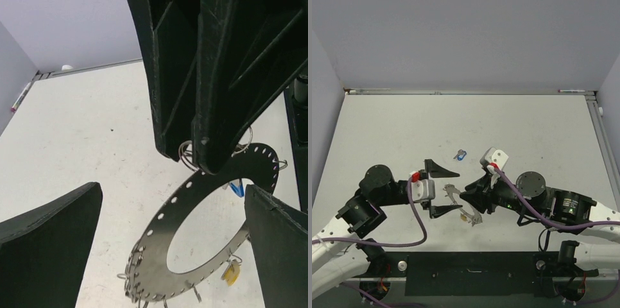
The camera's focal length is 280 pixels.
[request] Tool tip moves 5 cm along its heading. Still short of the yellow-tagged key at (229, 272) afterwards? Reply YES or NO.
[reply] NO
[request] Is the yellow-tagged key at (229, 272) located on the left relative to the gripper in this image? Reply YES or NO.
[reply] NO
